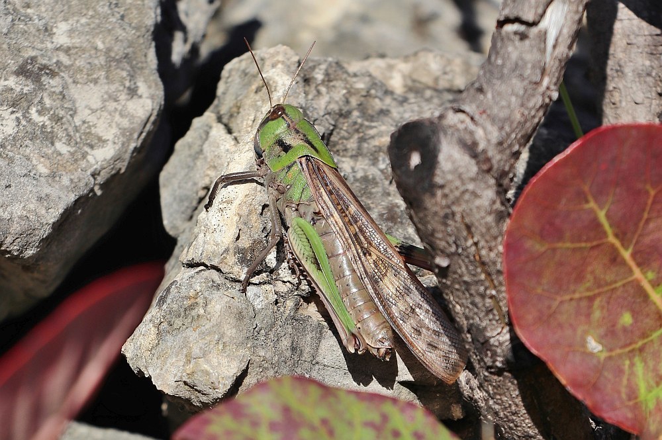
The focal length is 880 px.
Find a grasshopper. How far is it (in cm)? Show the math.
Pixel: (345, 245)
Edges: (244, 38), (448, 382)
Apparent span = √((448 - 244)² + (382 - 38)²) = 400 px
Real span ≈ 6.7 cm
Distance from the camera = focal length · real span / apparent span = 880 · 6.7 / 400 = 14.7 cm
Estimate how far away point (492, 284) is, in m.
0.112
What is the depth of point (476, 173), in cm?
10.6
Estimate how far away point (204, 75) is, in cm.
19.1
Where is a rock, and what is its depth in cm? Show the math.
Pixel: (237, 229)
Edges: (208, 403), (351, 62)
Apparent span = √((351 - 208)² + (403 - 62)²) = 370 px
Real span ≈ 6.3 cm
Distance from the camera = focal length · real span / apparent span = 880 · 6.3 / 370 = 15.0 cm
